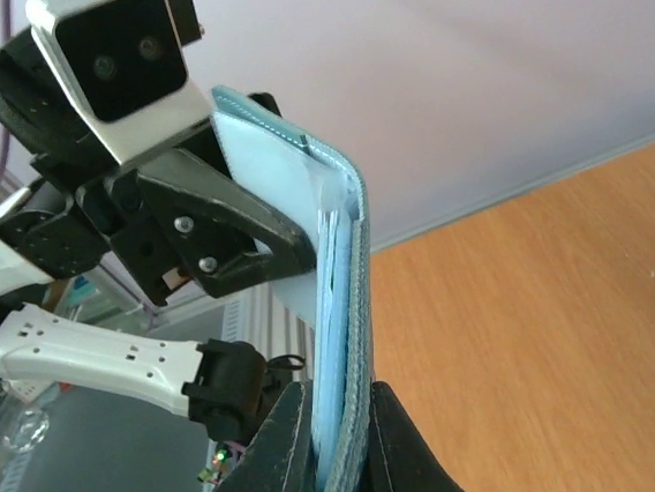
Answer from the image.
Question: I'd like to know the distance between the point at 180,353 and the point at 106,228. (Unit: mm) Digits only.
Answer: 295

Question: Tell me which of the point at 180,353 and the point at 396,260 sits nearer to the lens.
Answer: point at 180,353

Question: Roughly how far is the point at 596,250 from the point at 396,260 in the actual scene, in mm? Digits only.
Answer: 260

